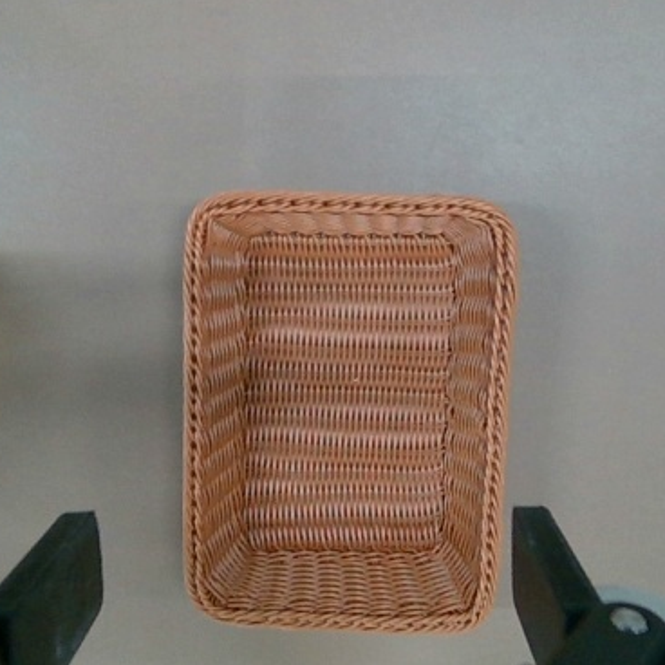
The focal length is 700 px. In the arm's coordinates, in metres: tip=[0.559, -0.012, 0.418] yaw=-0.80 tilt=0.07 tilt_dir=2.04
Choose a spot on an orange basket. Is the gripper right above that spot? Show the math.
Orange basket: at (351, 317)
Going straight down, the gripper lands at: (370, 292)
Gap right in the picture ≈ -0.015 m
Gap up in the picture ≈ -0.020 m
Picture right, in the arm's axes = (cos(yaw), sin(yaw)) = (cos(-0.80), sin(-0.80)) = (0.697, -0.717)
Picture up, in the arm's axes = (-sin(yaw), cos(yaw)) = (0.717, 0.697)
Move = gap right × picture right + gap up × picture up = -0.015 × (0.697, -0.717) + (-0.020) × (0.717, 0.697) = (-0.025, -0.003) m
Goal = tip + move = (0.559, -0.012) + (-0.025, -0.003) = (0.534, -0.015) m
Distance to move = √((-0.025)² + (-0.003)²) = 0.025 m
Lined up (within 0.02 m)? 0.025 ≥ 0.02, so no
